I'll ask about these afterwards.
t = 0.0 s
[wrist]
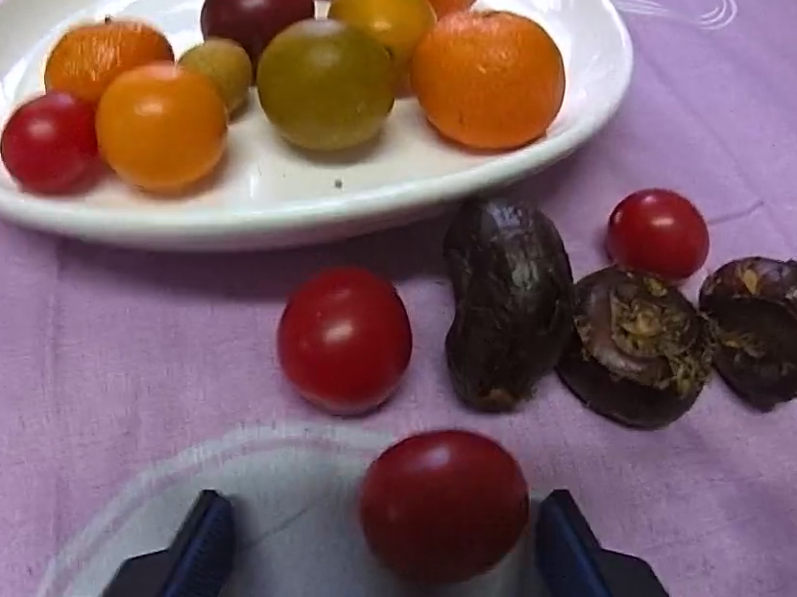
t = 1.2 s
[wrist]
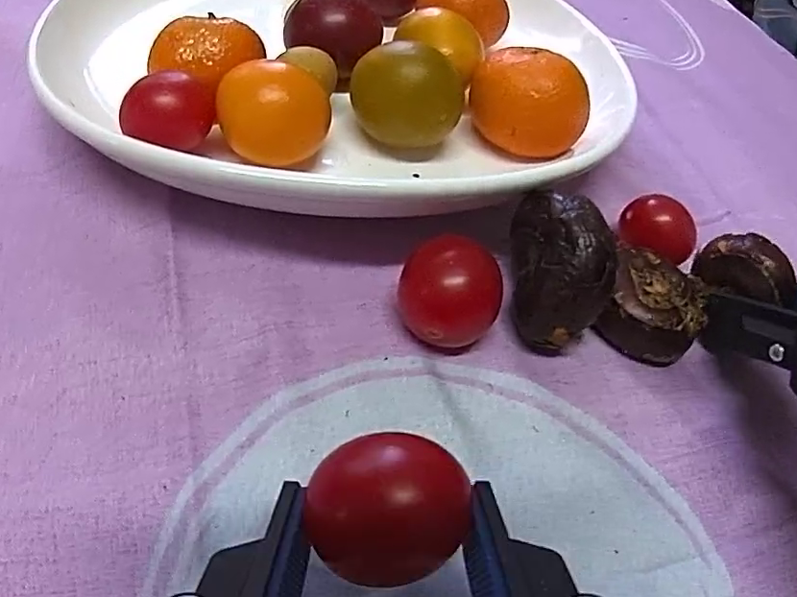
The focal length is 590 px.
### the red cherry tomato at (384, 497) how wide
Approx. 3.2 centimetres

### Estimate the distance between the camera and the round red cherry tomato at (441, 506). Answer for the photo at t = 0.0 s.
Approx. 10.1 centimetres

